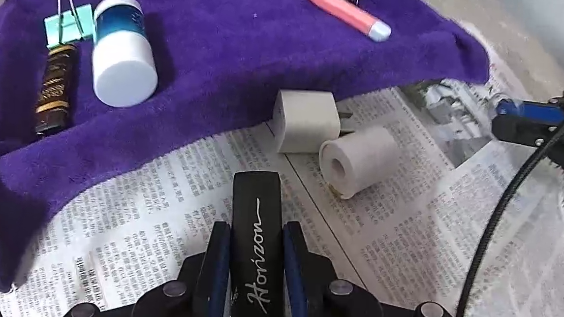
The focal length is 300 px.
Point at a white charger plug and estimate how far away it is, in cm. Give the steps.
Position in the image: (305, 122)
Endpoints: (305, 153), (307, 90)
Apparent size = √((307 - 305)² + (153 - 90)²) = 63 px
True size ≈ 3.2 cm
Depth = focal length × true size / apparent size = 300 × 3.2 / 63 = 15.2 cm
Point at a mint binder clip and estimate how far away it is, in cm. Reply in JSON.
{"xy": [66, 24], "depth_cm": 18.5}
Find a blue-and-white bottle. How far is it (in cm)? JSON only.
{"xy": [123, 53], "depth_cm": 14.2}
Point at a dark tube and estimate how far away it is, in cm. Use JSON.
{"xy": [54, 90], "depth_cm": 15.6}
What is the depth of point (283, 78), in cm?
14.7
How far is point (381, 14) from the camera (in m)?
0.24
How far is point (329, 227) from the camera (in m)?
0.14
